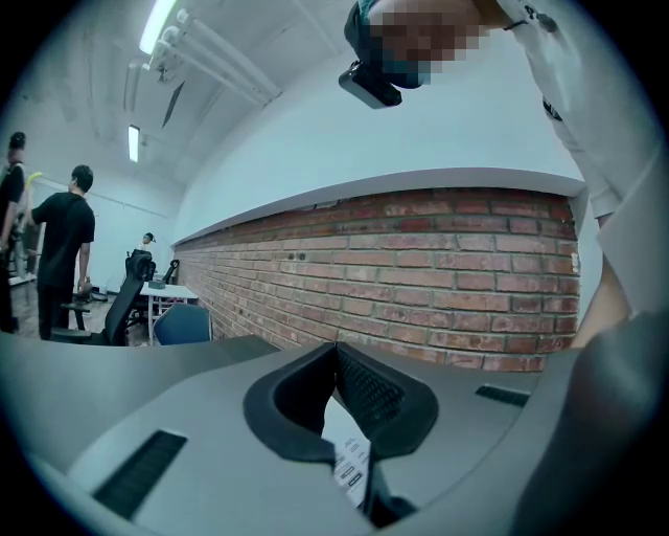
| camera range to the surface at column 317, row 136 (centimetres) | 63 |
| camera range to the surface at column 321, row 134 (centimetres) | 62 |
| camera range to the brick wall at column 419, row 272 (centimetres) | 48 |
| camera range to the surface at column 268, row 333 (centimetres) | 75 |
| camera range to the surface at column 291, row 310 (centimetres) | 70 |
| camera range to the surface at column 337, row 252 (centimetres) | 63 |
